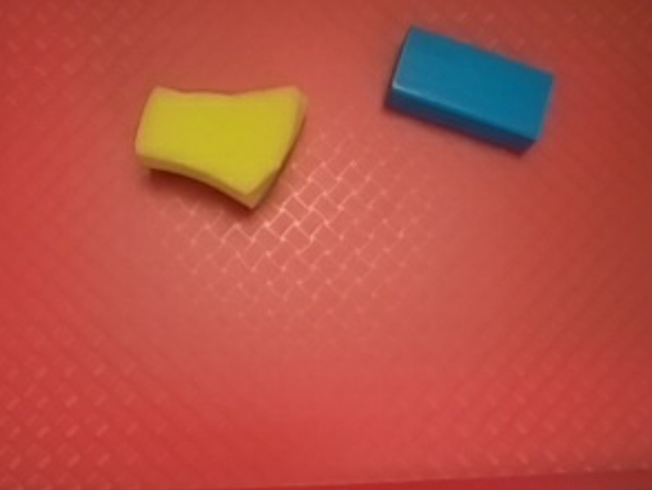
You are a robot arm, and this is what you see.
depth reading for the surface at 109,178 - 30.4 centimetres
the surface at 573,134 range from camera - 32.4 centimetres
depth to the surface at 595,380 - 30.3 centimetres
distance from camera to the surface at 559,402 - 30.0 centimetres
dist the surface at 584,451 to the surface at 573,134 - 13.4 centimetres
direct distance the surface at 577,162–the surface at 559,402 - 10.2 centimetres
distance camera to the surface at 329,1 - 32.7 centimetres
